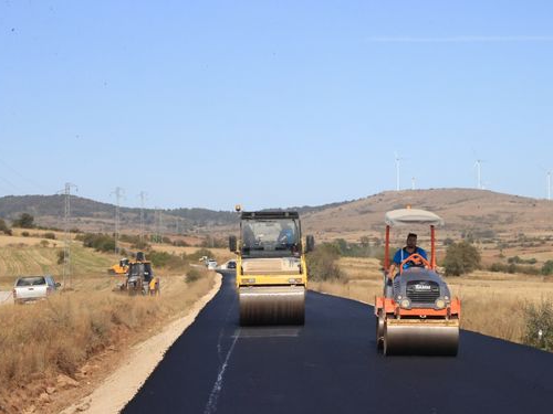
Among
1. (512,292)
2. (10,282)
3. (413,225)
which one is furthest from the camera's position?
(10,282)

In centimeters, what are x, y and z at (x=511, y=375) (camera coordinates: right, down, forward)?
(375, 270, 1360)

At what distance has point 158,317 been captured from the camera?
109 feet

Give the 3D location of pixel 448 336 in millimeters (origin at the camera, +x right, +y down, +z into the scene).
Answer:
(3173, 2389, 15785)

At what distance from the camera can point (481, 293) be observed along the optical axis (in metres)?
40.2

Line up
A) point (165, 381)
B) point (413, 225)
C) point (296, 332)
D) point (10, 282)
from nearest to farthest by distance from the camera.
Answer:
point (165, 381)
point (413, 225)
point (296, 332)
point (10, 282)

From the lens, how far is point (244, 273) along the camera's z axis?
24.1 metres

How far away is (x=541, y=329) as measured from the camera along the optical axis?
63.0 feet

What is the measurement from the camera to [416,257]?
16.9m

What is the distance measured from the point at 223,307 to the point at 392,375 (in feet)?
80.8

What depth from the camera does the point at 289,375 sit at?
13.9m

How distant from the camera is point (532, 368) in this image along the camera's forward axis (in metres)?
14.6

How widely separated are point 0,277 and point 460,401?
69.9 m

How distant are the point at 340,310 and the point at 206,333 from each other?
10.7m

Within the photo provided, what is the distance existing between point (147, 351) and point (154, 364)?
3.45m

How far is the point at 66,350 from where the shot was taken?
59.0 feet

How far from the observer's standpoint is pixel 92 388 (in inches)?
583

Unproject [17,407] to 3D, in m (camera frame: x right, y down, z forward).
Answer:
(-3.82, 2.97, 12.83)

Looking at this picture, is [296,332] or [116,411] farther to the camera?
[296,332]

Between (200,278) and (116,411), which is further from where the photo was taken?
(200,278)

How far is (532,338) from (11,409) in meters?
12.0

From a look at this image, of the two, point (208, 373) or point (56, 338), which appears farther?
point (56, 338)

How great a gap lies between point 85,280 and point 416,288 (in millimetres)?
63826
